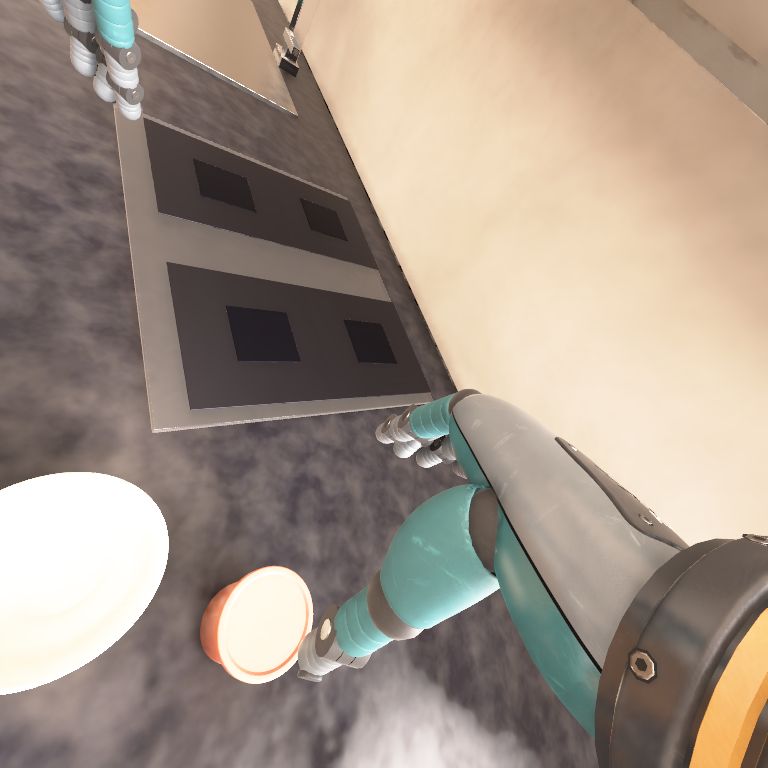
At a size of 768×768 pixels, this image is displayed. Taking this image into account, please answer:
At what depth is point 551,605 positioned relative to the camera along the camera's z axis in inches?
2.59

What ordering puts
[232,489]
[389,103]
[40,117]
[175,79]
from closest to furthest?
[232,489]
[40,117]
[175,79]
[389,103]

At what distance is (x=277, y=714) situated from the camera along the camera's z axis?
0.343 m

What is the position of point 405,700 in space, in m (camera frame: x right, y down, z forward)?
(0.027, 0.392, 0.420)

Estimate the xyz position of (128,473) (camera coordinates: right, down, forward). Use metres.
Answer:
(-0.275, 0.096, 0.365)

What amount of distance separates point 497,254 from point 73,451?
2.452 feet

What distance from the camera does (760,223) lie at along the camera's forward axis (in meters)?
0.439

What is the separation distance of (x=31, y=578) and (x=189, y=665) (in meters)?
0.157

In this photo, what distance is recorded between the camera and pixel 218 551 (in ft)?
1.245

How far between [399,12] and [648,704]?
1333mm

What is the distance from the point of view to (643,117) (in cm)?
52.5

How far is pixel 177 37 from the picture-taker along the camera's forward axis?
80.6 centimetres

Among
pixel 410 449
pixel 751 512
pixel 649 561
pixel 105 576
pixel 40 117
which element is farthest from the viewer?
pixel 40 117

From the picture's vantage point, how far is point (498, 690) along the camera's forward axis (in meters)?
0.502

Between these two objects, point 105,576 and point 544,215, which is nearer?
point 105,576

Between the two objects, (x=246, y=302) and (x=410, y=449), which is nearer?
(x=410, y=449)

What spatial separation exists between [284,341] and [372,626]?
19.39 inches

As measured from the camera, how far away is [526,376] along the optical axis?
0.674 m

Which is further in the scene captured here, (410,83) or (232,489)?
(410,83)

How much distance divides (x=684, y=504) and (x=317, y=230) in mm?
831

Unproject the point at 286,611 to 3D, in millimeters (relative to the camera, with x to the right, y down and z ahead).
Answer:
(-89, 208, 309)

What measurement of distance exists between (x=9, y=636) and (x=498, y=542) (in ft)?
1.301

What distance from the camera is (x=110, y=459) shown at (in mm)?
362
